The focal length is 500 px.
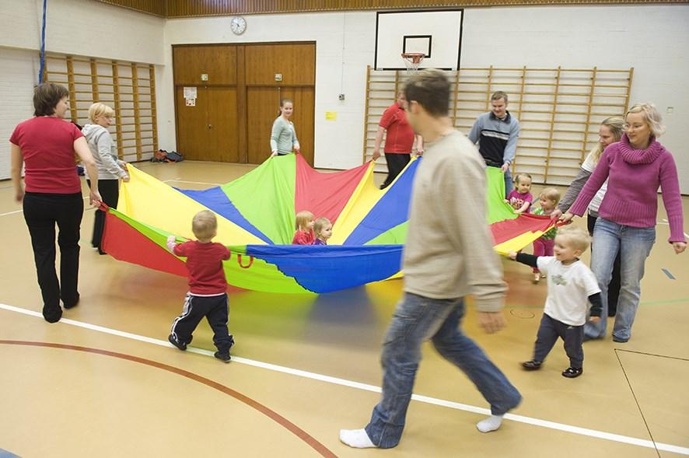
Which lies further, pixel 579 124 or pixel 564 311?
pixel 579 124

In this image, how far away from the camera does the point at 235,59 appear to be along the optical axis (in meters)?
10.5

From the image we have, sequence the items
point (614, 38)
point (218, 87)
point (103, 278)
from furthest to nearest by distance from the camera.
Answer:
point (218, 87), point (614, 38), point (103, 278)

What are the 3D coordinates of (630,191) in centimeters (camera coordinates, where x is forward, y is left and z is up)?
(265, -151, 20)

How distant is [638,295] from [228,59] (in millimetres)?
9644

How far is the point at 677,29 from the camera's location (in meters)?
8.03

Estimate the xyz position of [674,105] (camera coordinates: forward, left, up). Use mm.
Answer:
(8375, -5506, 2062)

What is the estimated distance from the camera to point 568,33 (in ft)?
27.8

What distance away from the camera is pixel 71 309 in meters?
3.13

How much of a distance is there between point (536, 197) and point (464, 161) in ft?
22.4

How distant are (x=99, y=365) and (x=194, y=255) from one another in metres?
0.72

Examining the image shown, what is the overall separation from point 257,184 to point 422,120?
2993 millimetres

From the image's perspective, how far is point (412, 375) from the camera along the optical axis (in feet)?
5.74

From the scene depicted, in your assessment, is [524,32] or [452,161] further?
[524,32]

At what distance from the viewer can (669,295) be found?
3.72 m

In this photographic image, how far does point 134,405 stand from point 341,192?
2.62 meters

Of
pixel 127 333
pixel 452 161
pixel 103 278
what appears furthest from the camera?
pixel 103 278

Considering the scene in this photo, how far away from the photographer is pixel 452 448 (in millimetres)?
1933

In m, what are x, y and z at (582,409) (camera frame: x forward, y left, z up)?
(2.22, -1.06, -0.80)

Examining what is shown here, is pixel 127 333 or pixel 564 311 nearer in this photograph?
pixel 564 311

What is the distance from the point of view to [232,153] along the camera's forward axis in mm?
11133

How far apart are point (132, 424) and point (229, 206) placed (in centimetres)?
227

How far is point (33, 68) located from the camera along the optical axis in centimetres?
841
